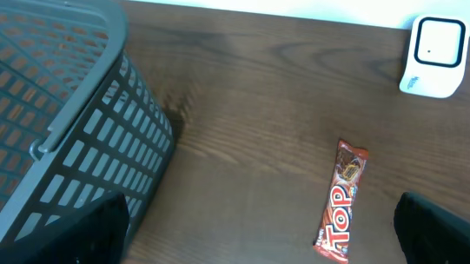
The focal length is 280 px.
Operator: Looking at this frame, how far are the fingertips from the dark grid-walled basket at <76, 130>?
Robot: Roughly 9.4in.
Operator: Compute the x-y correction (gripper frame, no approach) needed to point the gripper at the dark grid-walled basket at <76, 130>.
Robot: Left 6.7in / down 2.4in.
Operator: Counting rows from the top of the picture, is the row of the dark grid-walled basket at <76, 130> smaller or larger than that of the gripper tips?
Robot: Smaller.
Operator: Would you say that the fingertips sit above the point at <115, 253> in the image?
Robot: Yes.
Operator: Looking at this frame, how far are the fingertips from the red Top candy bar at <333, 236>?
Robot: Roughly 14.6in.
